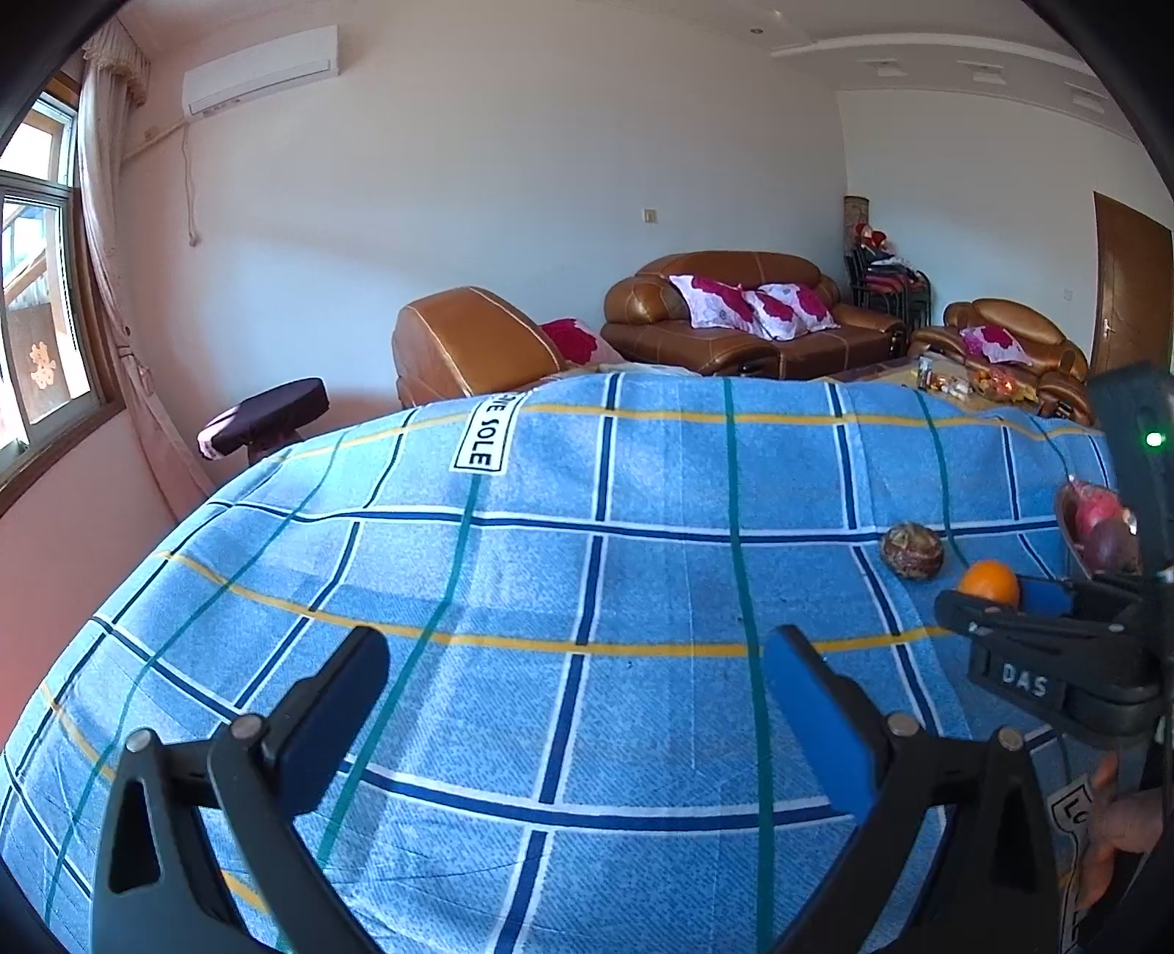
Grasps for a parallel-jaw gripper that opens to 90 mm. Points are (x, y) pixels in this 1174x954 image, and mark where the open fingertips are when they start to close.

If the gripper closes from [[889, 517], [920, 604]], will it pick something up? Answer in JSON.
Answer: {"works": false, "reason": "blocked"}

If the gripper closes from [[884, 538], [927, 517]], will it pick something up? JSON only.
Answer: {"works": false, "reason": "finger_hits_object"}

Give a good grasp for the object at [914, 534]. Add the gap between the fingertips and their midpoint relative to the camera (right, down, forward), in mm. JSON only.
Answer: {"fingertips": [[850, 551], [963, 576]], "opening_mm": 79, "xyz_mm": [191, 35, 203]}

